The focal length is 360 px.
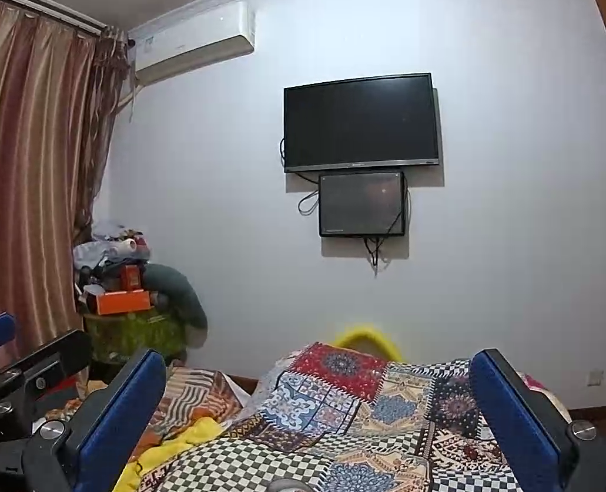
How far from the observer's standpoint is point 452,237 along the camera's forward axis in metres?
1.534

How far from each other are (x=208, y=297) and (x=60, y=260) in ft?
2.957

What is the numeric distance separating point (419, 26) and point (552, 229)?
1.182 meters

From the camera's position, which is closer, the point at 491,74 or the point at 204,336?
the point at 491,74

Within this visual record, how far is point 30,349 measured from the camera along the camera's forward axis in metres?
1.480

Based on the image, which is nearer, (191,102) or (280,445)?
(280,445)

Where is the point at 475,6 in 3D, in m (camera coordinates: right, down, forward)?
(0.875, -1.238, 1.413)

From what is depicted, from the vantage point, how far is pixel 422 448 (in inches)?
22.93

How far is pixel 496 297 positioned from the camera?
1472mm

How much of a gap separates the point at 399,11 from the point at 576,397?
2.177 m

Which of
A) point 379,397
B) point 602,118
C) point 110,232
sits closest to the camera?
point 379,397

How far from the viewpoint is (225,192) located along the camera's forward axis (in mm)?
1921

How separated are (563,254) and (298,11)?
186.8cm

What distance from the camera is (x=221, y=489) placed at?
453 mm

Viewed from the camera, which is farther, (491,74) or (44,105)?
(44,105)

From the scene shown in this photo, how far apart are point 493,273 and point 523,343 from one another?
376 mm

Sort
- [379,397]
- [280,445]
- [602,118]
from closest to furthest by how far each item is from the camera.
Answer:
[280,445], [379,397], [602,118]

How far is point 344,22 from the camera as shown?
1.658 metres

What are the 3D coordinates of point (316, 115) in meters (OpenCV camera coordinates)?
(0.062, -0.624, 1.660)

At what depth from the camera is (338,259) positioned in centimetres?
172.4

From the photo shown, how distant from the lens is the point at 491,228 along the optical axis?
1469 mm

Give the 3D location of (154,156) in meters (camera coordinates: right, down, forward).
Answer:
(-0.927, -0.561, 2.096)

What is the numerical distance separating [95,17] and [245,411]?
8.522 ft
